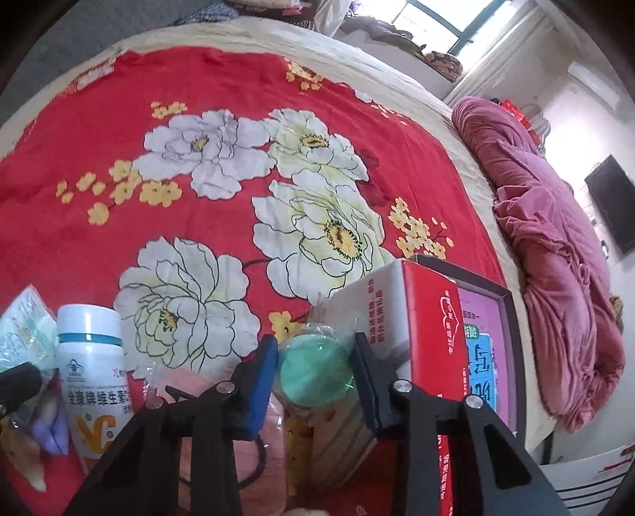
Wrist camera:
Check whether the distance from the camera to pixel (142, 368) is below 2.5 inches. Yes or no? no
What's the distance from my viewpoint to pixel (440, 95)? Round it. 77 inches
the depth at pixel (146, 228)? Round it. 6 inches
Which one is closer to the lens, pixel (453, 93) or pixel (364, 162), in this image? pixel (364, 162)
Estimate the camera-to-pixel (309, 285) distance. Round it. 7 inches
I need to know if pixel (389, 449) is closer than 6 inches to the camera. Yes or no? yes
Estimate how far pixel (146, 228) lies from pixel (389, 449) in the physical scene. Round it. 8 inches
